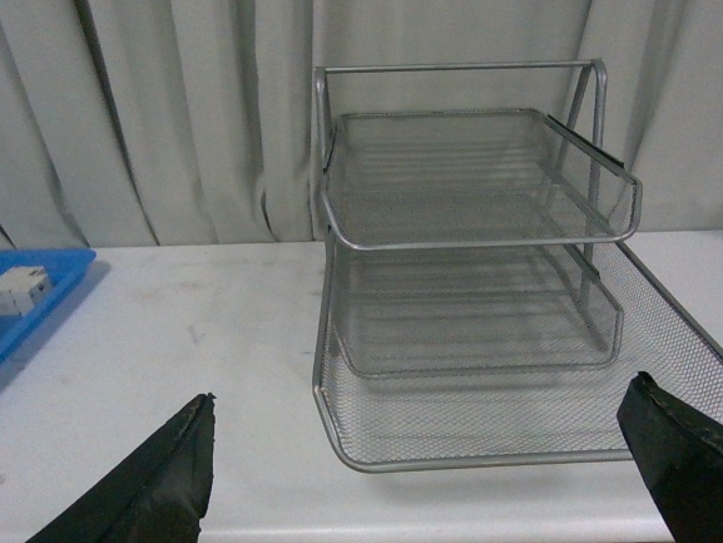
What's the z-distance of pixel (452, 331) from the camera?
~55.9 centimeters.

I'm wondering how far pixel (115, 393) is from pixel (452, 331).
~35.8 centimeters.

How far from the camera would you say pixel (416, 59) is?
~63.3 centimeters.

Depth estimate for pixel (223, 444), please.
~42.9 centimeters.

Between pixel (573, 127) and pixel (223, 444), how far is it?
~55.8 centimeters.

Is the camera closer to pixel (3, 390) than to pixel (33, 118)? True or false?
True.

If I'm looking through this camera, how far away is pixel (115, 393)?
~48.8 centimeters.

